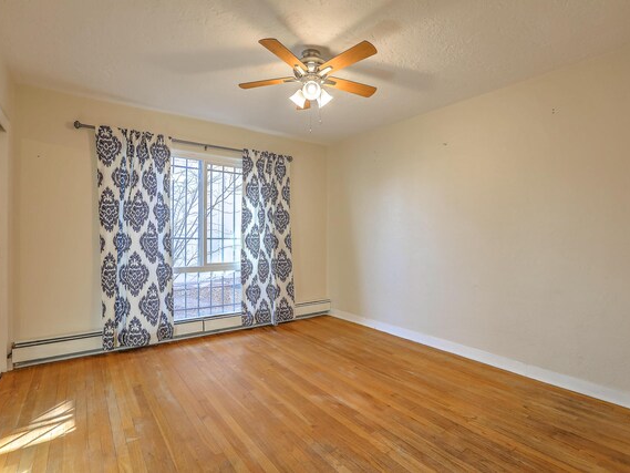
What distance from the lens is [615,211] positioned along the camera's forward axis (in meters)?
2.45

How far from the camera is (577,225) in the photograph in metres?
2.63

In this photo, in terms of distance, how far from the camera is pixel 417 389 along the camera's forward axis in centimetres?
259

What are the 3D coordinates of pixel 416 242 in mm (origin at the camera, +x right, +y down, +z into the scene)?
(1129, 61, 3734)

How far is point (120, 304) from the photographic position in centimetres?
317

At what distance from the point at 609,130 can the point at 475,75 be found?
40.4 inches

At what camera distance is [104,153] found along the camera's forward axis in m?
3.12

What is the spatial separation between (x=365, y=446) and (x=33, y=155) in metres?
3.55

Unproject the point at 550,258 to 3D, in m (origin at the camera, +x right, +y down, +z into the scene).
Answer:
(1.91, 0.18, 2.77)

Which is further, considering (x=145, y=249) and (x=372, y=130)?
(x=372, y=130)

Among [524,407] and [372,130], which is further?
[372,130]

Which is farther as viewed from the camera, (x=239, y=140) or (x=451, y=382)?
(x=239, y=140)

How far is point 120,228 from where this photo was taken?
3.19 metres

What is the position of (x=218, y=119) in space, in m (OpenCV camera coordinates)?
(-1.11, -1.35, 3.76)

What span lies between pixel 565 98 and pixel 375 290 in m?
2.63

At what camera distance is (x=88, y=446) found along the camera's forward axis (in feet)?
5.86

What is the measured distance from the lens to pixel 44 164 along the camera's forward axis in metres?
2.93

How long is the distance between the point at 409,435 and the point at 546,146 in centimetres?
247

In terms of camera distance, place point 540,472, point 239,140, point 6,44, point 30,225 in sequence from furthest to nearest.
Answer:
point 239,140
point 30,225
point 6,44
point 540,472

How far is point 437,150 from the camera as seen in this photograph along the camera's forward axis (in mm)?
3540

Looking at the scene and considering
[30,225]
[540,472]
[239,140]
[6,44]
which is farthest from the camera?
[239,140]

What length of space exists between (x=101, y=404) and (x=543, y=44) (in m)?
3.93

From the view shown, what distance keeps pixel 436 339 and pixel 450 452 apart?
1.79 m
